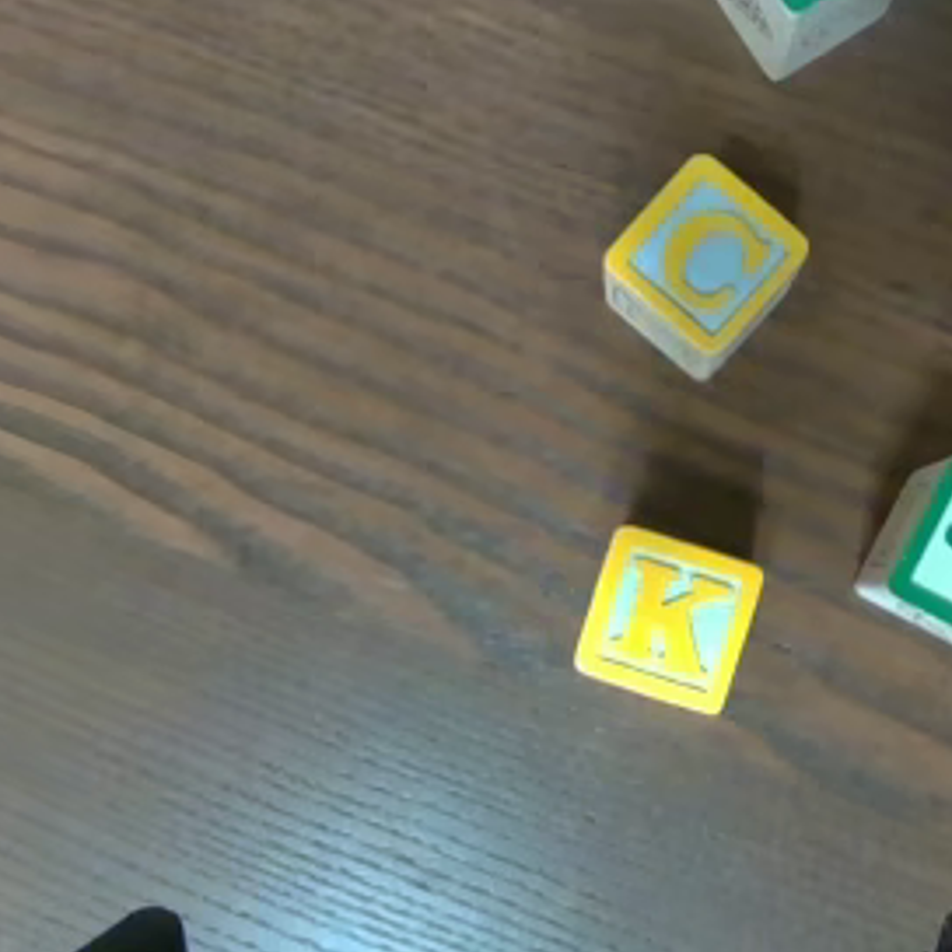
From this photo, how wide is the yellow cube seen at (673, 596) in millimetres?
30 mm
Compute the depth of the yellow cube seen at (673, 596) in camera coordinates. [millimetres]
219 mm
